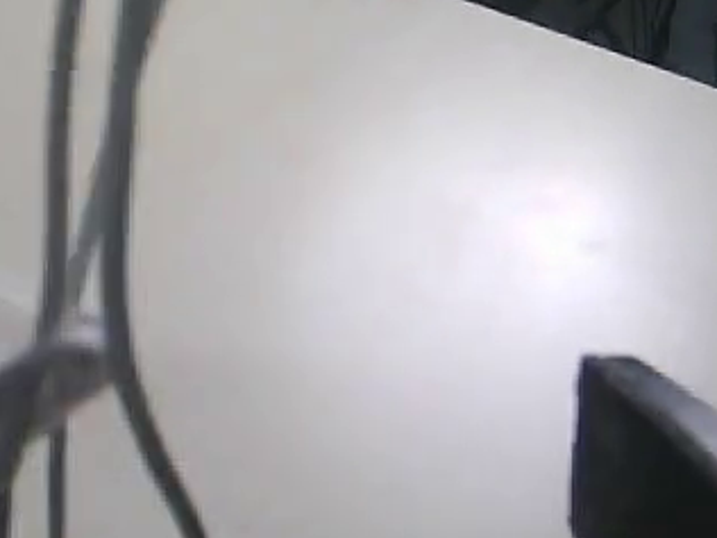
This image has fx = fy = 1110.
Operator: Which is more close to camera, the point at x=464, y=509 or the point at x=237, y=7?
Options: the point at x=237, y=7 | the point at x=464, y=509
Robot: the point at x=464, y=509
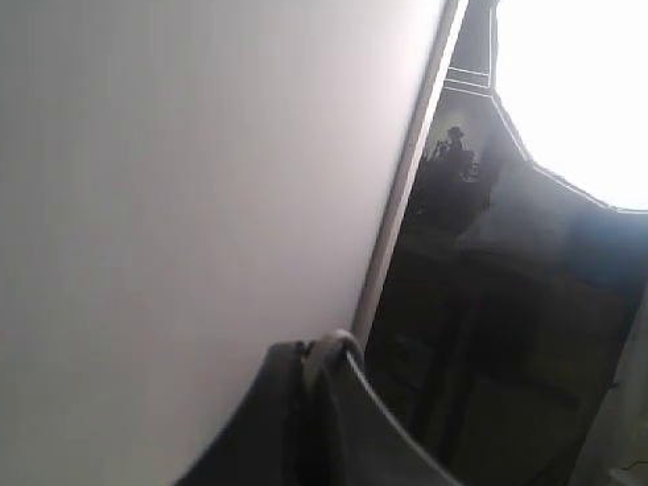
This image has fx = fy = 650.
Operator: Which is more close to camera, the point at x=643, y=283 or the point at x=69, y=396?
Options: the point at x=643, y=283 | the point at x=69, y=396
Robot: the point at x=69, y=396
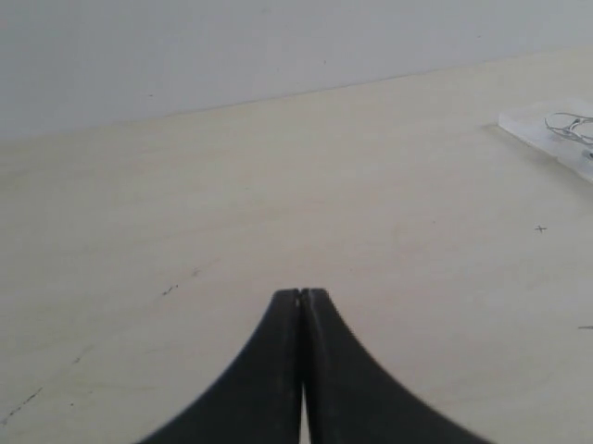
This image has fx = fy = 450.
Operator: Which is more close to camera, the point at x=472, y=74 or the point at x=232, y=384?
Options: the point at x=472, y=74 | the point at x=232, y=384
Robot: the point at x=232, y=384
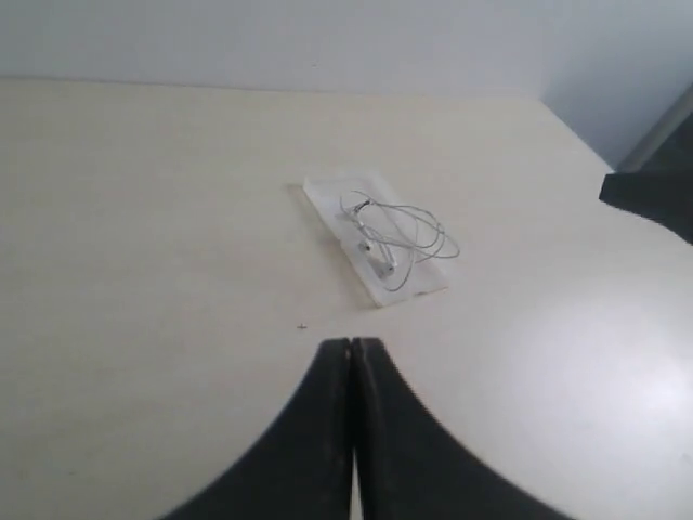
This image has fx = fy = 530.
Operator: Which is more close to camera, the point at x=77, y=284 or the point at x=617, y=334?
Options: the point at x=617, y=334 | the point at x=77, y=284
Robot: the point at x=77, y=284
